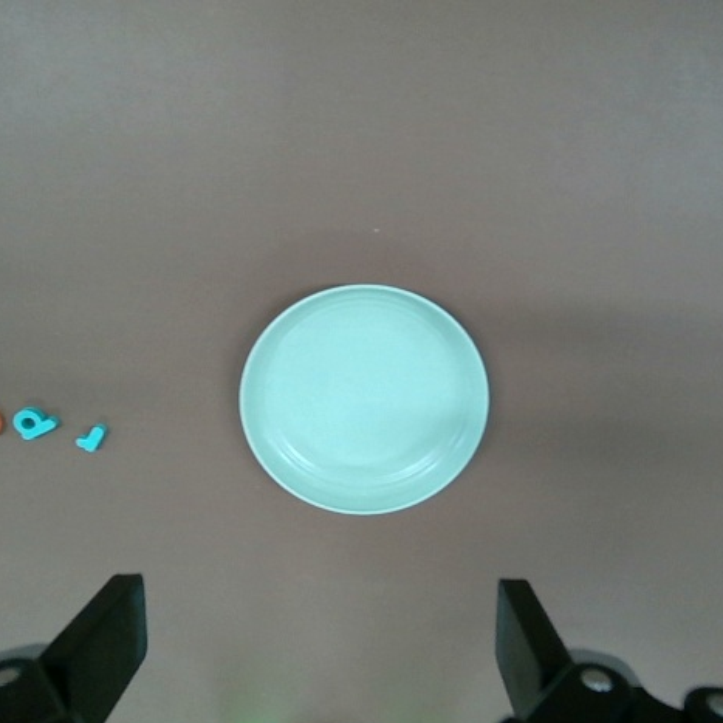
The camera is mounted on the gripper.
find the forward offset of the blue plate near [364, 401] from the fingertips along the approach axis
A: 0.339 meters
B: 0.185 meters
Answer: A
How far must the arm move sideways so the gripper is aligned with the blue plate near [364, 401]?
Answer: 0.013 meters right
